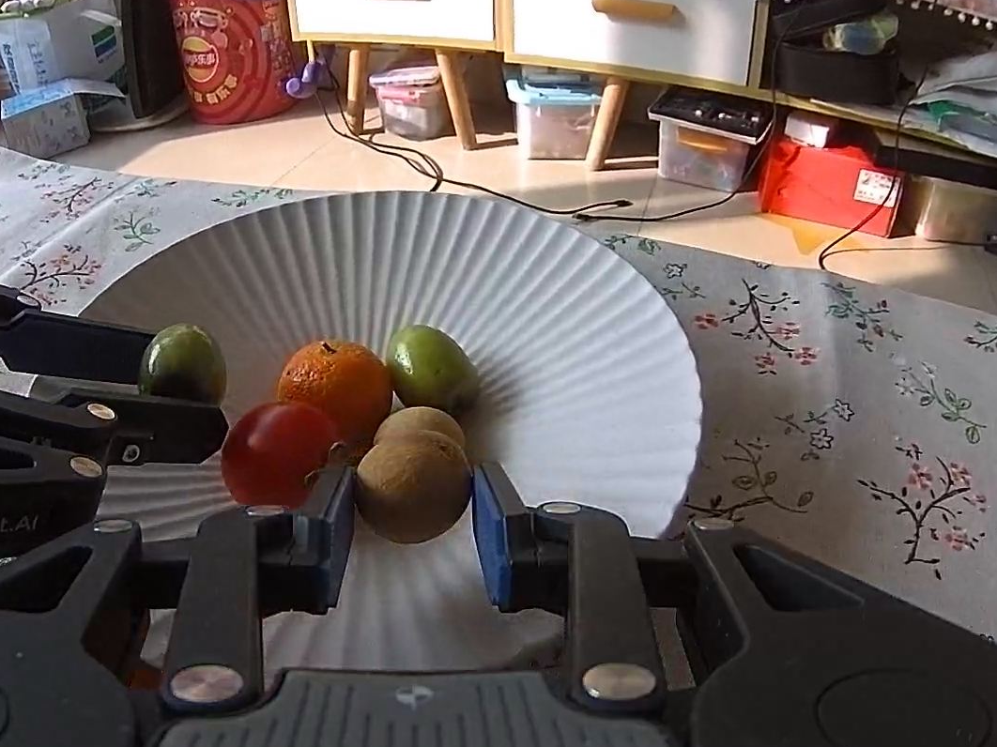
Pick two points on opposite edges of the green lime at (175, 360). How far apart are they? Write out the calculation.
True size ≈ 2.4 cm
Edge pixels: (143, 356), (226, 368)
Size in pixels = √((226 − 143)² + (368 − 356)²) = 84 px
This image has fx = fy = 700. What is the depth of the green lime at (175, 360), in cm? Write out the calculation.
Depth = focal length × true size ÷ size in pixels = 700 × 2.4 ÷ 84 = 20.0 cm
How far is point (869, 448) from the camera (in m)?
0.201
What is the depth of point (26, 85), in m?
1.400
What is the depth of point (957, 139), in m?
0.716
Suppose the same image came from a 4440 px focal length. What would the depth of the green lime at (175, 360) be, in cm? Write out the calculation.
Depth = focal length × true size ÷ size in pixels = 4440 × 2.4 ÷ 84 = 126.9 cm
